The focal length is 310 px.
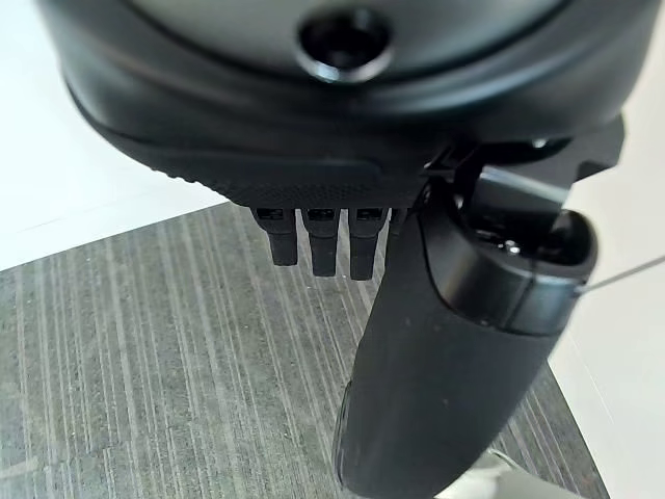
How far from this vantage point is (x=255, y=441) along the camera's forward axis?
0.547 meters

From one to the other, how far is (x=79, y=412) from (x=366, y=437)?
2.325 ft

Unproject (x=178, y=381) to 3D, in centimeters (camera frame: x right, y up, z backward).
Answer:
(-30.3, -21.0, -56.3)

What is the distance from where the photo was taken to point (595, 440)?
0.489 meters

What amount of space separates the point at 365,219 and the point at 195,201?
666 millimetres

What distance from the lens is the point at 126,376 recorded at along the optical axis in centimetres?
56.6

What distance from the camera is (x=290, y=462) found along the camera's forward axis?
53.9cm

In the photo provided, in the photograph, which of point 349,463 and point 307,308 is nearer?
point 349,463

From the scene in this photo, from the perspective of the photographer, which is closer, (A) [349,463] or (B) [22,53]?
(A) [349,463]

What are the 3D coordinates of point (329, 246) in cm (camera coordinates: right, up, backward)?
(-0.9, 0.8, -15.4)

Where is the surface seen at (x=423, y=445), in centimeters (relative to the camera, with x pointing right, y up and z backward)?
(1.8, -4.2, -7.3)

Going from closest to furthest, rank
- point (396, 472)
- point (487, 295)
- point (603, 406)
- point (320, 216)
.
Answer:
point (487, 295)
point (396, 472)
point (320, 216)
point (603, 406)

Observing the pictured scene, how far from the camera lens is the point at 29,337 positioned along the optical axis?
0.591 m

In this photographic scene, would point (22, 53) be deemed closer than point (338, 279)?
Yes

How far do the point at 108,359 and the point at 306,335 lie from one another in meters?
0.362

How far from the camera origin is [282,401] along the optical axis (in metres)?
0.562

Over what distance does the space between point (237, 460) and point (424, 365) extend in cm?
60.8

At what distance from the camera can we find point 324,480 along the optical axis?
20.94 inches

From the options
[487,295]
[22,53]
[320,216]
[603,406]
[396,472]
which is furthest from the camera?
[603,406]

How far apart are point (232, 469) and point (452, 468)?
0.595m

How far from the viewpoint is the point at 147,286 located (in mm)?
610

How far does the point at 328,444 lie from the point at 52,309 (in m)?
0.587

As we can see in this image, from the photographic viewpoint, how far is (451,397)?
64 mm
